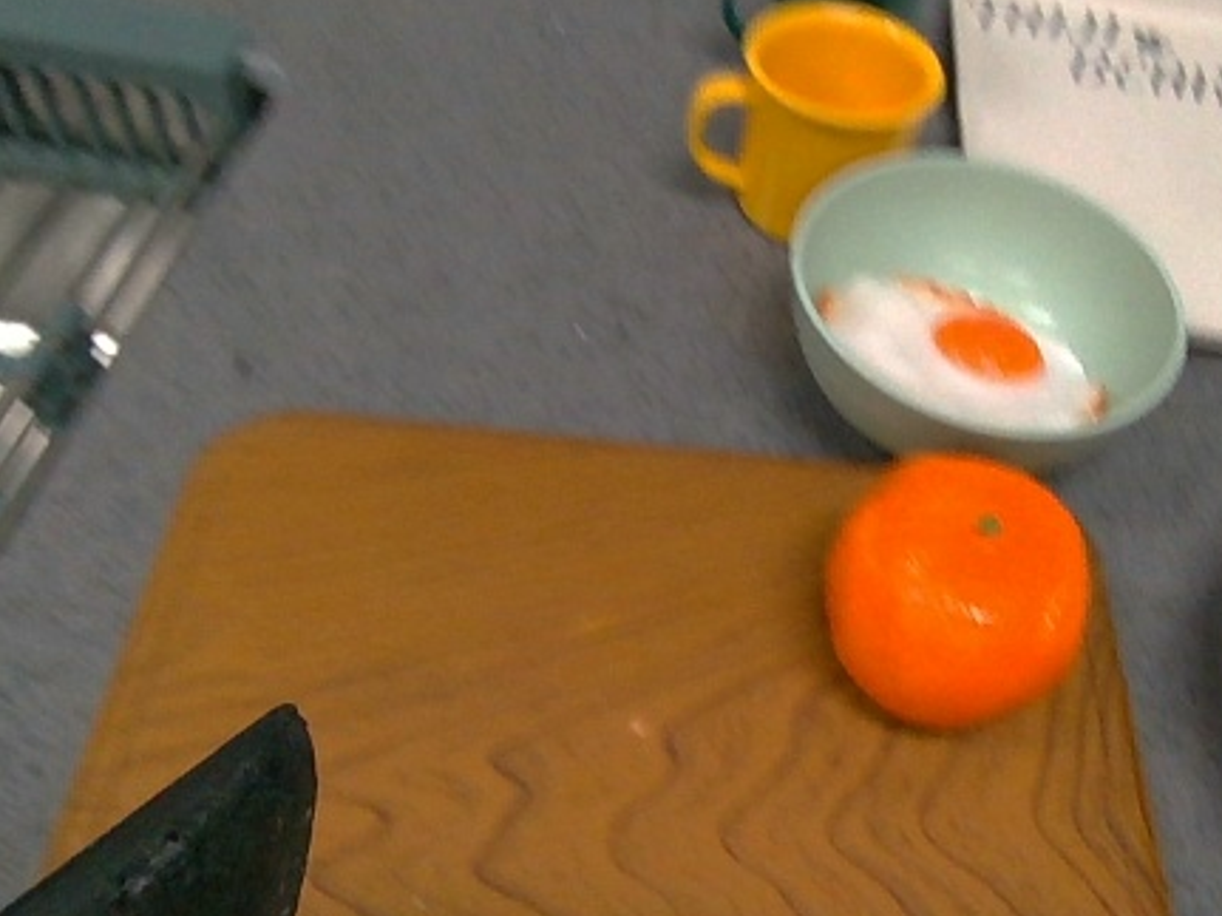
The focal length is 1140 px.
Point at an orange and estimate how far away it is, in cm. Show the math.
Pixel: (954, 562)
Endpoints: (958, 455), (958, 727)
Size in the image = 727 - 455 = 272 px
Real size: about 7.5 cm
Depth = focal length * real size / size in the image = 1140 * 7.5 / 272 = 31.4 cm
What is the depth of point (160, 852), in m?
0.077
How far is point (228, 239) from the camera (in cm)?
44.5
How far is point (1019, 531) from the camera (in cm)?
30.2
